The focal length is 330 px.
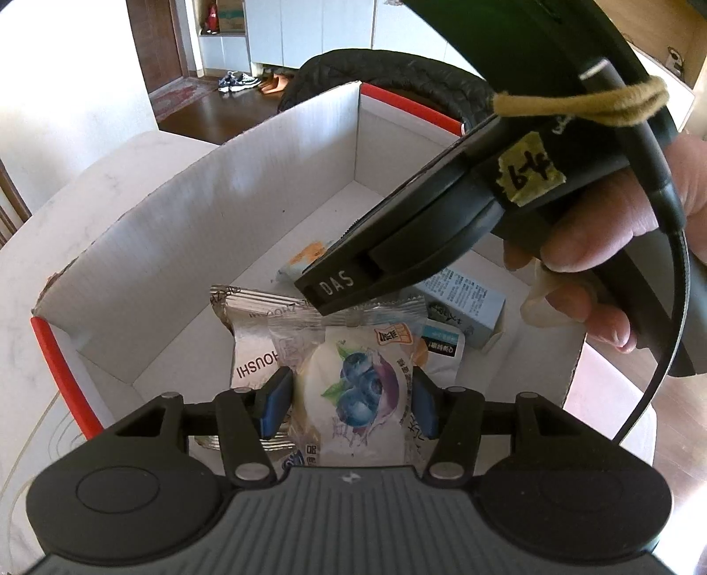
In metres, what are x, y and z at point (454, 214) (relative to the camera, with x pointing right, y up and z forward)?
(0.024, 0.018, 0.073)

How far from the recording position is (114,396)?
14.0cm

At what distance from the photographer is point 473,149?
6.9cm

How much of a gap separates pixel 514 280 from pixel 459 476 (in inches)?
9.61

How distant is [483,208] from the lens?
0.239 ft

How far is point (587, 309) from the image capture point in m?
0.106

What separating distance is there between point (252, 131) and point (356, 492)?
19.9cm

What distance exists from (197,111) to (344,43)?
111.5 cm

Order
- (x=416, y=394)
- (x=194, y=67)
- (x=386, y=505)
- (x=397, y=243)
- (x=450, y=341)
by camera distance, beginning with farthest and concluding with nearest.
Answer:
(x=194, y=67)
(x=450, y=341)
(x=416, y=394)
(x=397, y=243)
(x=386, y=505)

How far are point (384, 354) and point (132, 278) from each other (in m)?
0.147

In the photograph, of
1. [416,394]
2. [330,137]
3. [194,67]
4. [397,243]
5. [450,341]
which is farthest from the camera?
[194,67]

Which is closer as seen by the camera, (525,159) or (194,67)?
(525,159)

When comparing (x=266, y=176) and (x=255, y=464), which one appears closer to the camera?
(x=255, y=464)

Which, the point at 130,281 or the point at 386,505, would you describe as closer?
the point at 386,505

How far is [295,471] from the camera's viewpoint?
59mm

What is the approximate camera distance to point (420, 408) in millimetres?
111

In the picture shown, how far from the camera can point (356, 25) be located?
138.9 cm

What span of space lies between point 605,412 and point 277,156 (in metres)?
0.331

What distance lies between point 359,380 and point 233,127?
2070mm

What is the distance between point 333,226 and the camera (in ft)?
0.933

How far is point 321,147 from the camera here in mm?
245

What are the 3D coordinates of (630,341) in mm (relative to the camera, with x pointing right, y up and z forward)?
(118, -20, 101)

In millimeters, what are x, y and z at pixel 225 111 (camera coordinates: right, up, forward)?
(-852, 1230, 1874)
